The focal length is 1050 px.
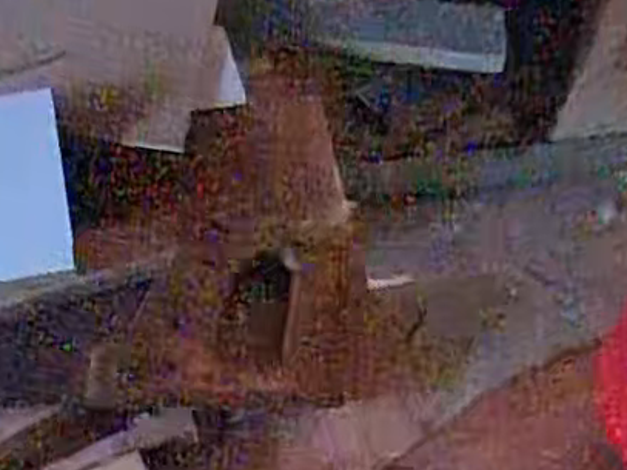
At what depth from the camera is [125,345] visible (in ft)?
1.88

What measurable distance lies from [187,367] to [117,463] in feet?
0.21

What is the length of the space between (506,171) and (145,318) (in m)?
0.23

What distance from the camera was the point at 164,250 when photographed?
612 millimetres

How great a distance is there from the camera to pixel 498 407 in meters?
0.39

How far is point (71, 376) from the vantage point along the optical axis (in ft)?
1.82

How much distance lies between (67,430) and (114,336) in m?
0.06

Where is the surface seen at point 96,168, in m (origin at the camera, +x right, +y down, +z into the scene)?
(-0.129, -0.039, 0.615)

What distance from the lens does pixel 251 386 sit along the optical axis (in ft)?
1.90

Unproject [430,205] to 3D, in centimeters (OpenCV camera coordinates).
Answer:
(7.1, -1.8, 63.6)

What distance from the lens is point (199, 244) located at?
617 mm

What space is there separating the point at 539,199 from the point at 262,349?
0.18 metres

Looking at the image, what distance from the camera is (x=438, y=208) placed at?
637 mm

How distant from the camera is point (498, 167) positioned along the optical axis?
2.040 ft

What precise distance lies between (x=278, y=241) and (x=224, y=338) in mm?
70

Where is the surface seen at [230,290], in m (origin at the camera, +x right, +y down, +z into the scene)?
(-0.049, 0.033, 0.613)

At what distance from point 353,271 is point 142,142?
149 mm

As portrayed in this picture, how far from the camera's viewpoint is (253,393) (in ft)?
1.89

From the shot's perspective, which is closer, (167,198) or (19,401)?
(19,401)
